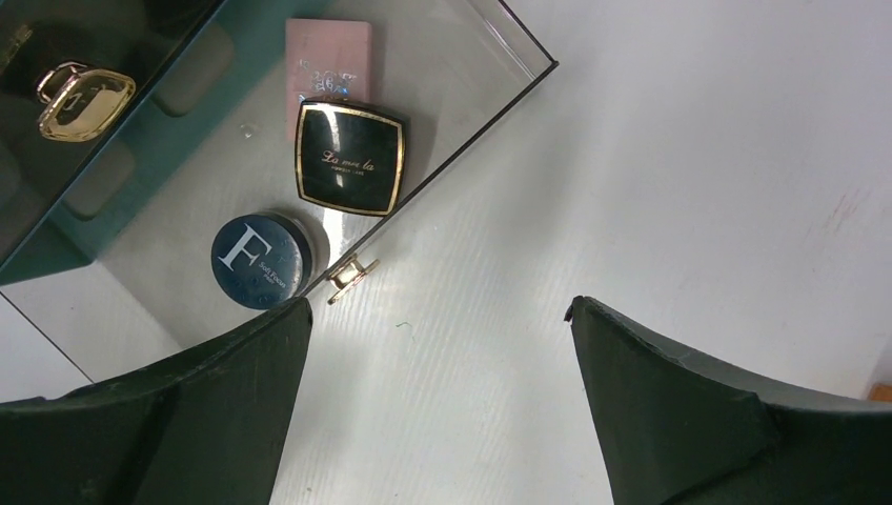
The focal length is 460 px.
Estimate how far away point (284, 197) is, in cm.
31.3
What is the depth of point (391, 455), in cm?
34.0
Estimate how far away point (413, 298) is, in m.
0.316
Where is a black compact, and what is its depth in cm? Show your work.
Position in the image: (351, 136)
Endpoints: (296, 148), (403, 166)
Size in the image = sqrt((403 - 296)**2 + (166 - 148)**2) = 109 px
Real size ~ 6.5 cm
Distance = focal length * real size / size in the image = 460 * 6.5 / 109 = 27.4 cm
